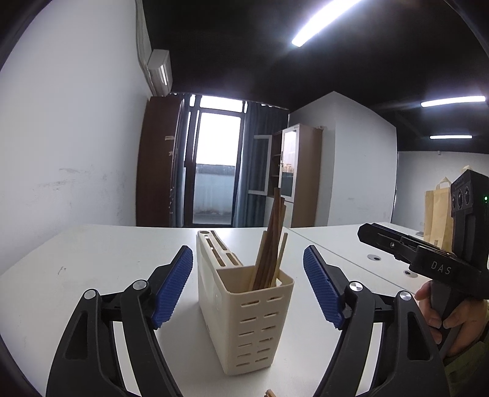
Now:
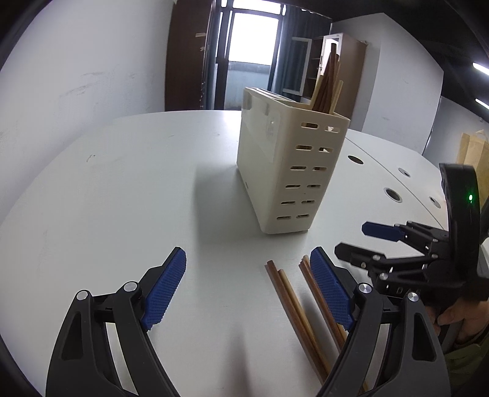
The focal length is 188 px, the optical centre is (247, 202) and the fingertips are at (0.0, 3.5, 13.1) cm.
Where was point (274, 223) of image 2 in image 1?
[234, 369]
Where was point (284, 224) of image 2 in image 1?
[244, 369]
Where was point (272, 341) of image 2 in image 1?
out of view
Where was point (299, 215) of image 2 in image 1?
[257, 359]
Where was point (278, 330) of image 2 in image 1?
out of view
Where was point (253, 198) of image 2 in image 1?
[214, 344]
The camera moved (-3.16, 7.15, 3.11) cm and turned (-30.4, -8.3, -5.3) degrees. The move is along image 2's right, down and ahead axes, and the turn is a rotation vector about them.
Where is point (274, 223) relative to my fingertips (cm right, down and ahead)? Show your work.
Match in image 1: (234, 369)
Lens distortion: too large to triangulate
Depth ≈ 22.0 cm
Right of the camera = (x − centre x) × depth ÷ focal length = (274 − 247) × 22.0 ÷ 188 = 3.2 cm
Down from the camera = (y − centre y) × depth ÷ focal length = (223 − 202) × 22.0 ÷ 188 = 2.5 cm
Offset = (right, down, depth) − fingertips = (3.2, 2.5, 22.0) − (0.0, 3.5, 13.1) = (3.2, -1.0, 8.9) cm
Would the fingertips close on that exact spot? no
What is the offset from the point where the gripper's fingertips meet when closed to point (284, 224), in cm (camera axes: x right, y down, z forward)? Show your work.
Match in image 1: (244, 369)
Lens distortion: too large to triangulate
Depth ≈ 22.5 cm
Right of the camera = (x − centre x) × depth ÷ focal length = (284 − 247) × 22.5 ÷ 188 = 4.4 cm
Down from the camera = (y − centre y) × depth ÷ focal length = (224 − 202) × 22.5 ÷ 188 = 2.6 cm
Offset = (right, down, depth) − fingertips = (4.4, 2.6, 22.5) − (0.0, 3.5, 13.1) = (4.4, -0.9, 9.4) cm
Would the fingertips close on that exact spot? no
